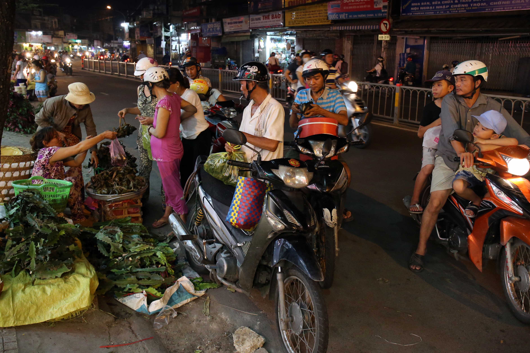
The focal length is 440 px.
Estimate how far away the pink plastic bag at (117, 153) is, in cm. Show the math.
Edges: (116, 137), (121, 166)
Real span ≈ 36.2 cm
Span in pixels = √((121 - 116)² + (166 - 137)²) = 29 px
Distance = focal length × real span / span in pixels = 440 × 36.2 / 29 = 549.2 cm
